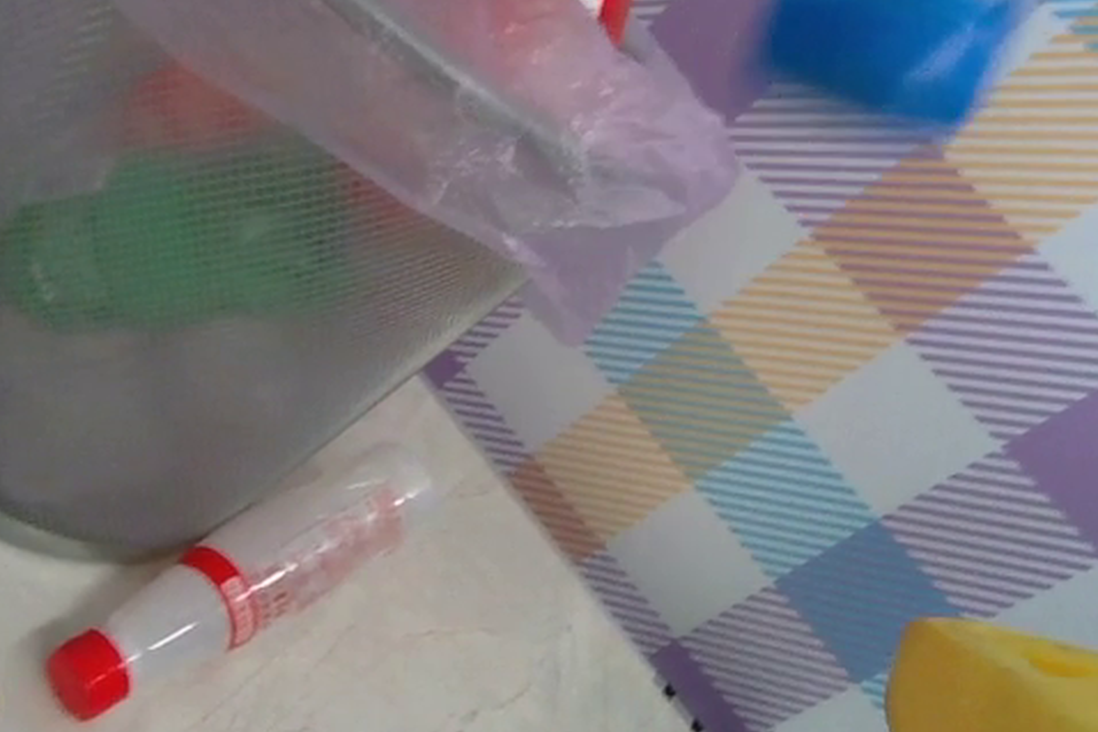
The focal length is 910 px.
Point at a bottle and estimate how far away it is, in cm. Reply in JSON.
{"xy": [290, 547], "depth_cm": 39.7}
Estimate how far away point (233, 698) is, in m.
0.39
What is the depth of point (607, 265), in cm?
26.4
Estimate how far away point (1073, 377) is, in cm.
53.0
